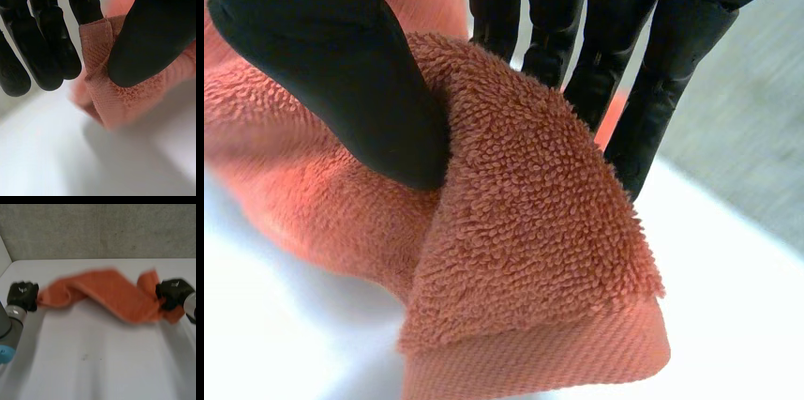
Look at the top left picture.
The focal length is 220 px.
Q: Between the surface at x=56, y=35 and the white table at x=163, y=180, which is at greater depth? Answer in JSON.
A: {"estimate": "white table at x=163, y=180"}
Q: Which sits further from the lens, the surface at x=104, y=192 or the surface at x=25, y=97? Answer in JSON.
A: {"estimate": "surface at x=25, y=97"}
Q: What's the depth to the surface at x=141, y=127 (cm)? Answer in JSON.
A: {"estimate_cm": 23.6}
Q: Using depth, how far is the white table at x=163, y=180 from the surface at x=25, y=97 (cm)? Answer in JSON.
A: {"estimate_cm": 51.5}
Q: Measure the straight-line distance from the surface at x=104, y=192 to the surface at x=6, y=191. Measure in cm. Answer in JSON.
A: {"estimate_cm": 15.7}
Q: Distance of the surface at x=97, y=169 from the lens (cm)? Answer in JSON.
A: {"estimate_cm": 21.9}
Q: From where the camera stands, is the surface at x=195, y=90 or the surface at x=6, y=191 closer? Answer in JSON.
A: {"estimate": "surface at x=195, y=90"}
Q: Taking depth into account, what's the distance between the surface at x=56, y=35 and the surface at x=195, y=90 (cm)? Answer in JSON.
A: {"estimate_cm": 16.8}
